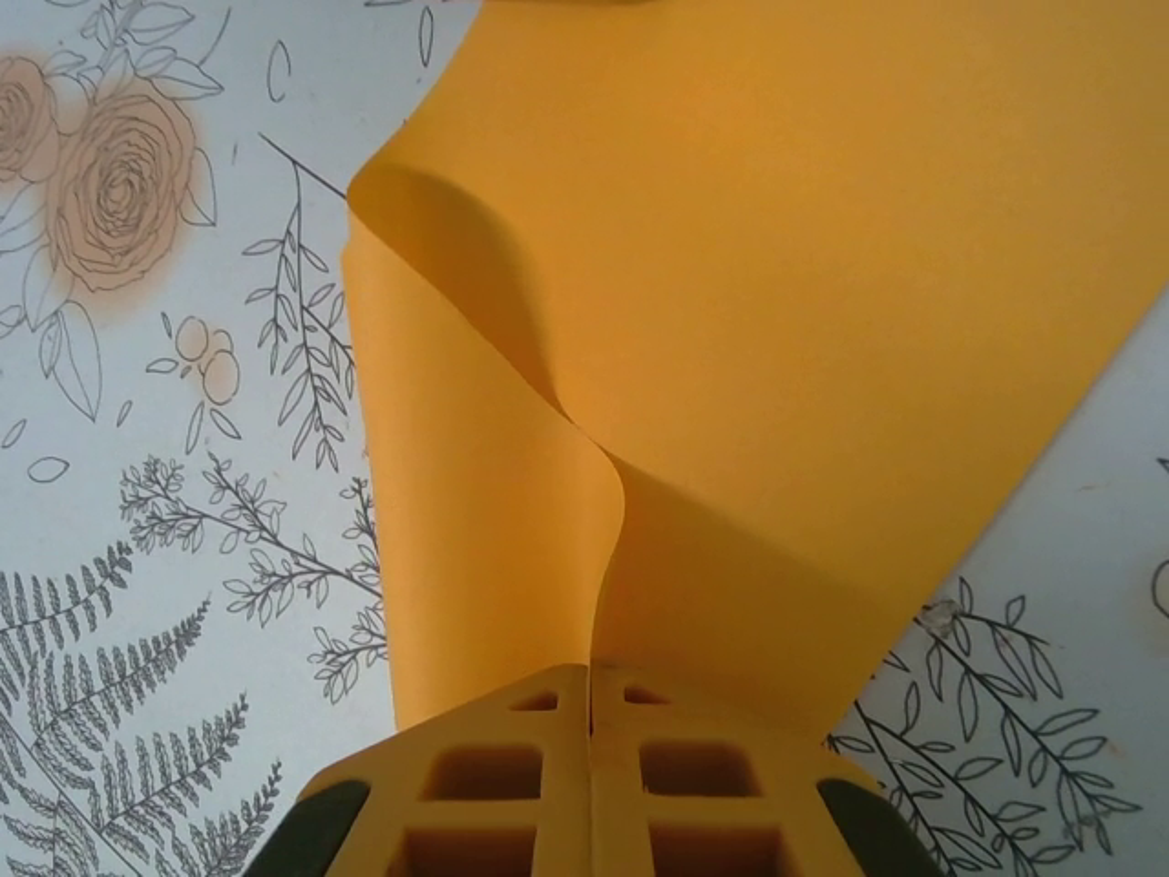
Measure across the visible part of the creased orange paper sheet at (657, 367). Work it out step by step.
Real size: about 9.7 cm
Edges: (358, 367), (1104, 367)
Apparent size = 1104 - 358 = 746 px
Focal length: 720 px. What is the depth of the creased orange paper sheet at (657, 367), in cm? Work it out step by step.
Distance from the camera = focal length * real size / apparent size = 720 * 9.7 / 746 = 9.4 cm
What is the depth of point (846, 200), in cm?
8.5
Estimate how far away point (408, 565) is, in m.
0.10
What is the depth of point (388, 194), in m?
0.11
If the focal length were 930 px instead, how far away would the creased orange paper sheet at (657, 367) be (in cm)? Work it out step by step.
Distance from the camera = focal length * real size / apparent size = 930 * 9.7 / 746 = 12.1 cm
